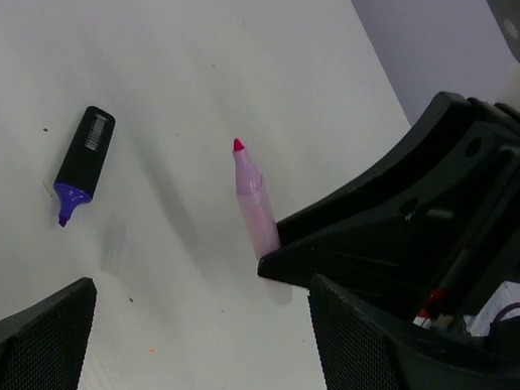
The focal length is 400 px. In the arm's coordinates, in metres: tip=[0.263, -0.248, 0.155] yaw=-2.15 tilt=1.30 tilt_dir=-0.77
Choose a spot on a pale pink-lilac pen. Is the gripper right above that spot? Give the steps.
Pale pink-lilac pen: at (250, 182)
Spot straight below the gripper: (81, 328)
Gap right in the picture ~ 0.030 m
Gap up in the picture ~ 0.054 m
Picture right, in the arm's axes = (cos(yaw), sin(yaw)) = (cos(-2.15), sin(-2.15)) = (-0.547, -0.837)
Picture up, in the arm's axes = (-sin(yaw), cos(yaw)) = (0.837, -0.547)
Move = gap right * picture right + gap up * picture up = 0.030 * (-0.547, -0.837) + 0.054 * (0.837, -0.547) = (0.029, -0.055) m
Target = tip + move = (0.263, -0.248) + (0.029, -0.055) = (0.292, -0.303) m
Distance to move = sqrt(0.029**2 + (-0.055)**2) = 0.062 m
Lined up (within 0.02 m)? 0.062 >= 0.02, so no
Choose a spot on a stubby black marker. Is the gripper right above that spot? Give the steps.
Stubby black marker: at (78, 178)
Spot straight below the gripper: (81, 328)
Gap right in the picture ~ -0.019 m
Gap up in the picture ~ 0.097 m
Picture right, in the arm's axes = (cos(yaw), sin(yaw)) = (cos(-2.15), sin(-2.15)) = (-0.547, -0.837)
Picture up, in the arm's axes = (-sin(yaw), cos(yaw)) = (0.837, -0.547)
Move = gap right * picture right + gap up * picture up = -0.019 * (-0.547, -0.837) + 0.097 * (0.837, -0.547) = (0.092, -0.037) m
Target = tip + move = (0.263, -0.248) + (0.092, -0.037) = (0.355, -0.285) m
Distance to move = sqrt(0.092**2 + (-0.037)**2) = 0.099 m
Lined up (within 0.02 m)? 0.099 >= 0.02, so no
